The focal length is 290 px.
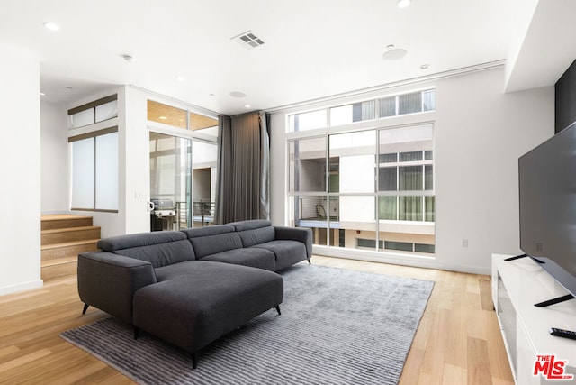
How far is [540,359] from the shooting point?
3.59 ft

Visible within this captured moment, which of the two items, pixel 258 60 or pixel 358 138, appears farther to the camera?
pixel 358 138

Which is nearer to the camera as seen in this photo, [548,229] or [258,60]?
[548,229]

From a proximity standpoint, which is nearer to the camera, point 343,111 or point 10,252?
point 10,252

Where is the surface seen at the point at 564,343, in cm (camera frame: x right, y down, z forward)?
(111, 61, 116)

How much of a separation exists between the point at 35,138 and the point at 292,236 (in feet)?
11.2

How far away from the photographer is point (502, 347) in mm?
2000

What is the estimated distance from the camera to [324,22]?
9.13 ft

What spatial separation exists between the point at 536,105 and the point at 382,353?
141 inches

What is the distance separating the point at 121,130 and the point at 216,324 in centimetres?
365

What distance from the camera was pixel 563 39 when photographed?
2375 mm

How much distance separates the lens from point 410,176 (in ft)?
14.6

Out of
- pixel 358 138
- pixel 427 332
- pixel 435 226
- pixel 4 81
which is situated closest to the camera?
pixel 427 332

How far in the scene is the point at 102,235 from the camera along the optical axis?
15.4 feet

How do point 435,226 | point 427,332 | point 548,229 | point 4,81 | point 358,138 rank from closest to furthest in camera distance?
point 548,229, point 427,332, point 4,81, point 435,226, point 358,138

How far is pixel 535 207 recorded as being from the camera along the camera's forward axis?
212 centimetres

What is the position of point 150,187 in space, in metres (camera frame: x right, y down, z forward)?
(-2.25, -0.09, 4.74)

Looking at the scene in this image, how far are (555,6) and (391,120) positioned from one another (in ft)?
8.46

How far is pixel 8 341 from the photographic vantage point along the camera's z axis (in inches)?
82.9

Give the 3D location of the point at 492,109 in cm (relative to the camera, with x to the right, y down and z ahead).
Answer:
(266, -108, 376)

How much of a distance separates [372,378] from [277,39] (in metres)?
3.10

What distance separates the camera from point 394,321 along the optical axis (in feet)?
7.92

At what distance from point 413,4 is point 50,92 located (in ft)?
17.3
